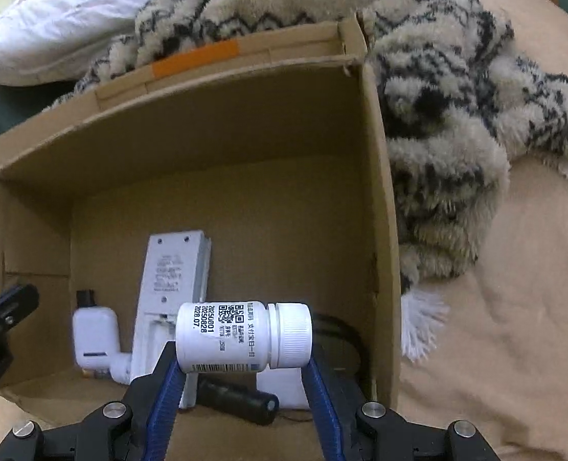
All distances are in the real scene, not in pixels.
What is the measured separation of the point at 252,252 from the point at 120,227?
0.111 m

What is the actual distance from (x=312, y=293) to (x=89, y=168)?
6.89 inches

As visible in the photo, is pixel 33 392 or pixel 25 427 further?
pixel 33 392

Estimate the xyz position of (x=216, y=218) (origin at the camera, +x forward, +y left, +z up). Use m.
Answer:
(0.208, 0.045, 0.008)

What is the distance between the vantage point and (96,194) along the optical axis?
23.1 cm

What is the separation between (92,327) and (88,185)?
11.2 centimetres

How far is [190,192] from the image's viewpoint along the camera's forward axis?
214 mm

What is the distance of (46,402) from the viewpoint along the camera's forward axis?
0.142 meters

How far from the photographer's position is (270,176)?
20.5 centimetres

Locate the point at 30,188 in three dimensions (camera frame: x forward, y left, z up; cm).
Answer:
(19.0, 20.1, 3.9)

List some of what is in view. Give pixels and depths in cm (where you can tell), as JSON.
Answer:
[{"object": "small white plastic bottle", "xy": [242, 336], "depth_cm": 10.1}, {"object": "open brown cardboard box", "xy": [380, 223]}]

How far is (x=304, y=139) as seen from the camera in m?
0.182

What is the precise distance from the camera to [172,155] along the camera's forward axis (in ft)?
0.628

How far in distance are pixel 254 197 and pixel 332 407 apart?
0.148 metres

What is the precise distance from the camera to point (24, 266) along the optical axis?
0.181 meters

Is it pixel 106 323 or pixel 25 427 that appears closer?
pixel 25 427

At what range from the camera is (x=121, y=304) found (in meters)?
0.211
